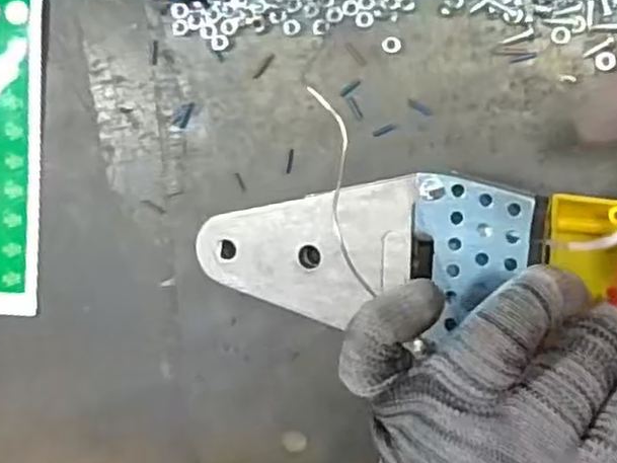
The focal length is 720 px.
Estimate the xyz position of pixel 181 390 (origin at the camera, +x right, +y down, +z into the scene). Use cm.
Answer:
(-5.2, 6.7, 33.2)

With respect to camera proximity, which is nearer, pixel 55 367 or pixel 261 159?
pixel 261 159

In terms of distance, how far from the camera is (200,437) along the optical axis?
1.082 feet

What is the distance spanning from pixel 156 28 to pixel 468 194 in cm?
15.5

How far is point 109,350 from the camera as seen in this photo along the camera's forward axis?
13.39 inches

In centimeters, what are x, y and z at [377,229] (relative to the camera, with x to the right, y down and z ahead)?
(2.7, -0.1, 27.5)

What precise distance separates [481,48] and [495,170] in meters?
0.050

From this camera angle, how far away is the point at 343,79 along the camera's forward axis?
295 mm

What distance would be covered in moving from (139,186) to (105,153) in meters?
0.021

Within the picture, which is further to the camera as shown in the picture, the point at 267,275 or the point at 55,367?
the point at 55,367

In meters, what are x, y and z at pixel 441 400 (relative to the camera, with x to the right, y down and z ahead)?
(0.040, 0.050, 0.215)

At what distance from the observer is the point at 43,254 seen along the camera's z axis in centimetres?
34.5

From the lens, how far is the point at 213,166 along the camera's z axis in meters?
0.315

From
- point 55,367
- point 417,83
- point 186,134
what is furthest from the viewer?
point 55,367

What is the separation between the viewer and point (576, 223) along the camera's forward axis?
0.264 metres

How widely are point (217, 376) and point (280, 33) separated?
0.149 m

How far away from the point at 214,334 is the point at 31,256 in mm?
91

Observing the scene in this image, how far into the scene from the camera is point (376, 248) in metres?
0.276

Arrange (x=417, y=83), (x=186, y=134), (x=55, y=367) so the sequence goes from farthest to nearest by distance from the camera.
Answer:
(x=55, y=367) → (x=186, y=134) → (x=417, y=83)

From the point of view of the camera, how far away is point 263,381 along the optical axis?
0.320 m

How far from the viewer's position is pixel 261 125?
30.8 cm

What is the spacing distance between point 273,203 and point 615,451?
159 mm
